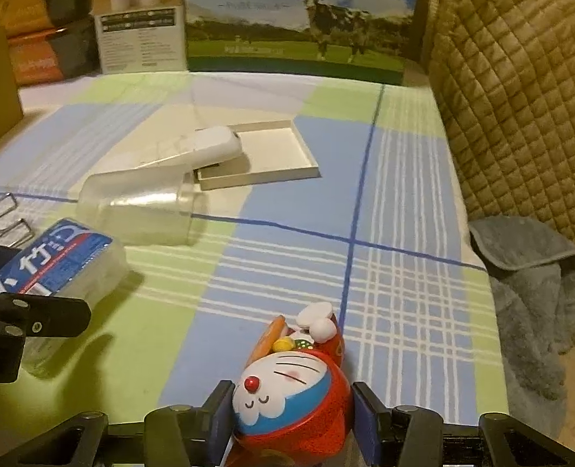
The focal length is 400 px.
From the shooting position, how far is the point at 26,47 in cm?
45.2

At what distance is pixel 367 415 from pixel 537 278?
1.872ft

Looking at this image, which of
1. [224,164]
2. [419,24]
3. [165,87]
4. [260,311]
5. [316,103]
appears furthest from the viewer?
[419,24]

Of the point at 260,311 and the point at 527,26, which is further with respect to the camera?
the point at 527,26

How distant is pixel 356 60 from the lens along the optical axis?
466 mm

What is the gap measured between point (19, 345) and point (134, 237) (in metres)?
0.139

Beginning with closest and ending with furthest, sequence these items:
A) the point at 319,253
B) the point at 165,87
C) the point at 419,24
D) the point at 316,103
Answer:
1. the point at 319,253
2. the point at 316,103
3. the point at 165,87
4. the point at 419,24

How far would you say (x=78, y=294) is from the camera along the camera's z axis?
182mm

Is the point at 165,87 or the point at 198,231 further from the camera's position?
the point at 165,87

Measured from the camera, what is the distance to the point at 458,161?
1.914 ft

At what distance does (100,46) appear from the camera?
48.0cm

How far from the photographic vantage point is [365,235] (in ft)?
0.848

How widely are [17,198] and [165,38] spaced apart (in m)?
0.297

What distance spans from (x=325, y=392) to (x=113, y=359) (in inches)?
4.77

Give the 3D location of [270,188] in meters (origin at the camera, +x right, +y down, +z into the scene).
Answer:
(-0.012, -0.033, 0.293)

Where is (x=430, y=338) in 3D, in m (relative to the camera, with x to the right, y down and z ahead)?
(0.076, 0.054, 0.199)

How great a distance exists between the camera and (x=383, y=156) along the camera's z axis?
1.112 ft

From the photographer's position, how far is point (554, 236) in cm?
56.9

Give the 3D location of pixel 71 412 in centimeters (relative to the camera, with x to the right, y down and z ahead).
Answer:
(-10.3, 8.0, 15.7)

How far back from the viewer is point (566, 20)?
429mm

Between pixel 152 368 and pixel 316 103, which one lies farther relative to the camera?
pixel 316 103

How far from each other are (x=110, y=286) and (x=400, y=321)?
0.519ft

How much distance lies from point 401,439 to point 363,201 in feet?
0.704
